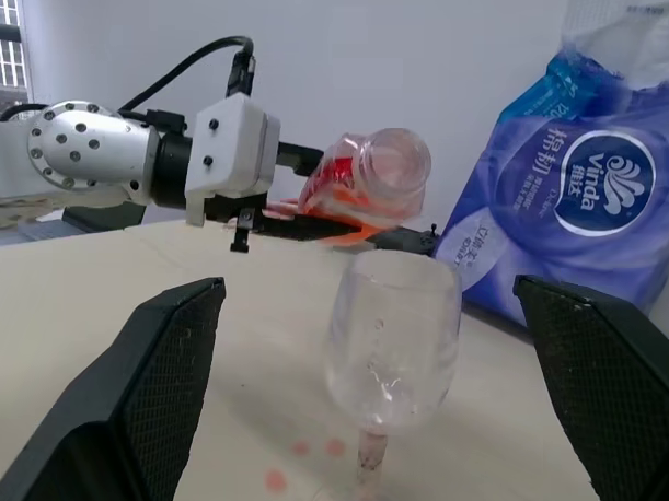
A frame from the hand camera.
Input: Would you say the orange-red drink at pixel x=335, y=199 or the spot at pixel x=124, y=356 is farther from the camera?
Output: the orange-red drink at pixel x=335, y=199
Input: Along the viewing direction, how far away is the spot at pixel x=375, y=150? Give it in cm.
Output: 23.6 cm
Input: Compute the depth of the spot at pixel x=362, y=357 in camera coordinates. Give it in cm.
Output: 23.0 cm
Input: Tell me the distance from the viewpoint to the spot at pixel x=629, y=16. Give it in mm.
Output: 566 mm
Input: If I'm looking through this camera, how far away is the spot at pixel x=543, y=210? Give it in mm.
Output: 544 mm
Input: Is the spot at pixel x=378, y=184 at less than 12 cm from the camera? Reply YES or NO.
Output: NO
